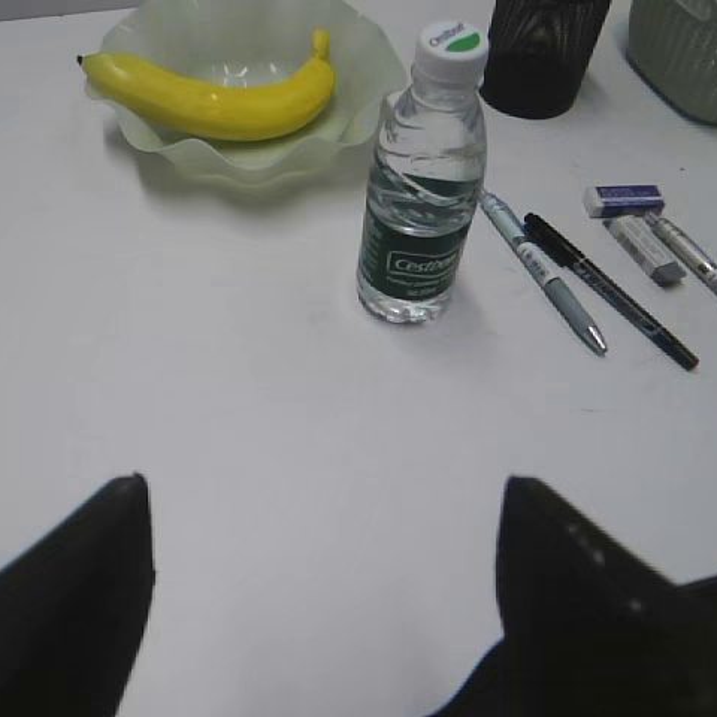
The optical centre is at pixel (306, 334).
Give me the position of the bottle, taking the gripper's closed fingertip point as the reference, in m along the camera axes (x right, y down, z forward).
(0.056, -0.108, 0.230)

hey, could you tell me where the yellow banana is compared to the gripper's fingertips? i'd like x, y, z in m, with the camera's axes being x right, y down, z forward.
(-0.073, -0.183, 0.380)

